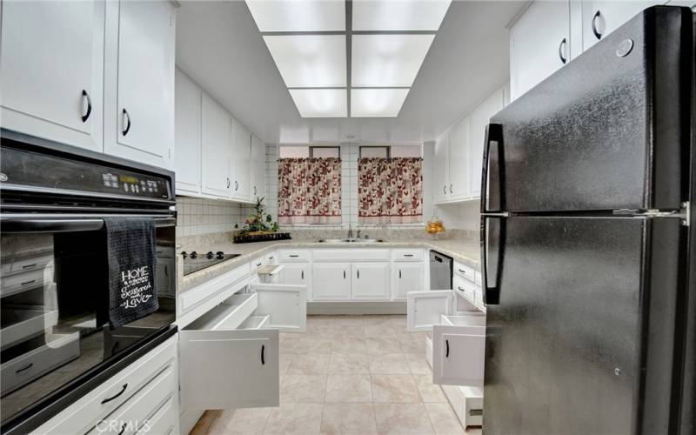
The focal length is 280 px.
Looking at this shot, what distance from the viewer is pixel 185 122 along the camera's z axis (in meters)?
1.94

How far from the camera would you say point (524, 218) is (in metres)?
0.79

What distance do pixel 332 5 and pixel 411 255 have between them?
8.65ft

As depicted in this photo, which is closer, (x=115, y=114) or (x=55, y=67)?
(x=55, y=67)

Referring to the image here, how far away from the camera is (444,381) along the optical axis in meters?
1.29

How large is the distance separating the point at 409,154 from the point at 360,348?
266 centimetres

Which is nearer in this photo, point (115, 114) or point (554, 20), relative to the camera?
point (115, 114)

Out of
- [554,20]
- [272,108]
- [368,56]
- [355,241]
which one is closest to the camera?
[554,20]

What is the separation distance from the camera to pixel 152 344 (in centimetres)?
106

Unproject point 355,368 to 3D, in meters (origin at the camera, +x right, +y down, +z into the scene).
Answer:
(0.06, 1.18, 2.16)

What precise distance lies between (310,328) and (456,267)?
1.68 metres

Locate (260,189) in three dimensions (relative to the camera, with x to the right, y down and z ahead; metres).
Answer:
(-1.16, -0.38, 3.68)

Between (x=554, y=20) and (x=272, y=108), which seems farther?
(x=272, y=108)

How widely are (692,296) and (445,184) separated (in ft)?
9.84

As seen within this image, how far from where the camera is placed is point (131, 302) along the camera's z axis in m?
0.90

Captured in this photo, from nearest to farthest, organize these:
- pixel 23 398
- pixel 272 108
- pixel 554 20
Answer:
pixel 23 398, pixel 554 20, pixel 272 108

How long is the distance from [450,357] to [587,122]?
109 cm

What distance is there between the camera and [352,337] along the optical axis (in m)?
2.75

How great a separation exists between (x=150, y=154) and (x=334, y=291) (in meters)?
2.56

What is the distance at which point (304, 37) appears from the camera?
147 cm

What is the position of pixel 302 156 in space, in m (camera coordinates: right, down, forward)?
(-0.66, -0.89, 3.99)

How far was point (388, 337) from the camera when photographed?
2.76m

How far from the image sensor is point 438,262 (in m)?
2.76
